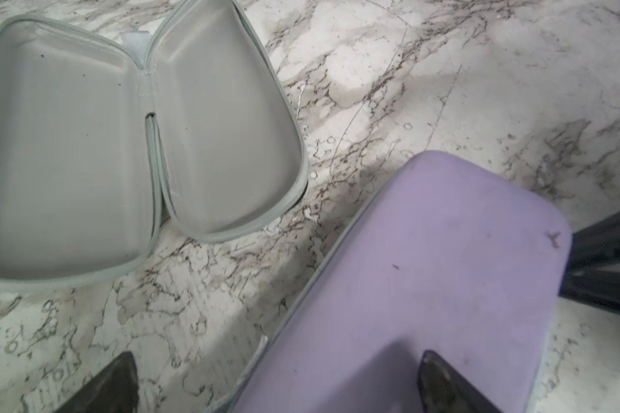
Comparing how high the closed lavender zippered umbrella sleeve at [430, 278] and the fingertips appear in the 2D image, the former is higher.
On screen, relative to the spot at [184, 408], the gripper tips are higher.
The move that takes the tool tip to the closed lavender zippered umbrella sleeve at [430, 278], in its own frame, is 2.3 inches to the right, 0.7 inches up and 0.8 inches forward.
